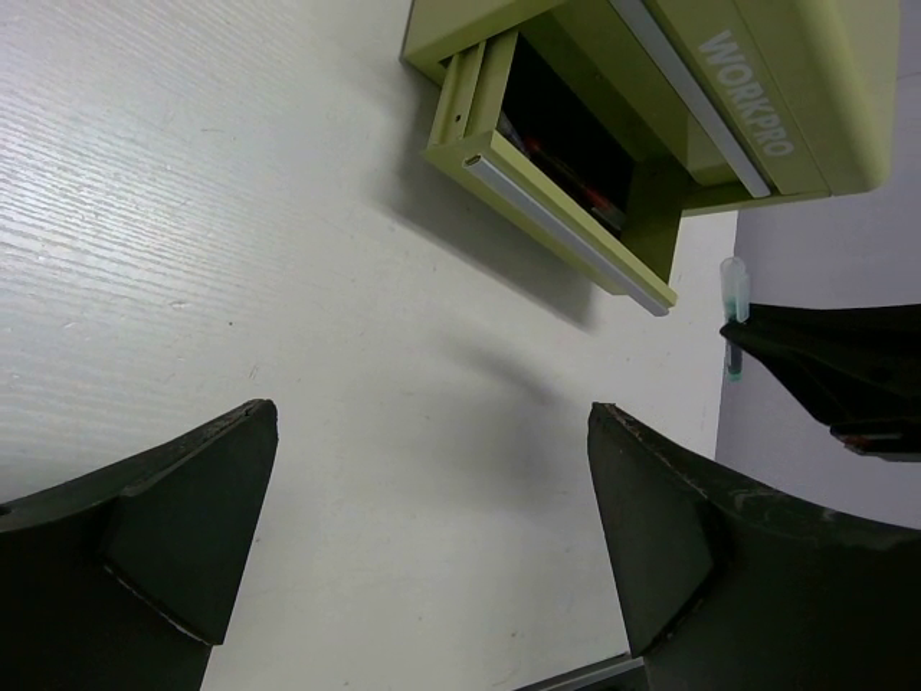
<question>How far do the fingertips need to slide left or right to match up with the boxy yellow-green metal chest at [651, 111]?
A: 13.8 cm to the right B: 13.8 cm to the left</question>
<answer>A</answer>
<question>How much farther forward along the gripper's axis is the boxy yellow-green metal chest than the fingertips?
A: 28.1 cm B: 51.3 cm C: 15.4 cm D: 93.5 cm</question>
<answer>A</answer>
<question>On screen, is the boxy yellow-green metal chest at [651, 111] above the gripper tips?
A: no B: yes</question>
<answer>B</answer>
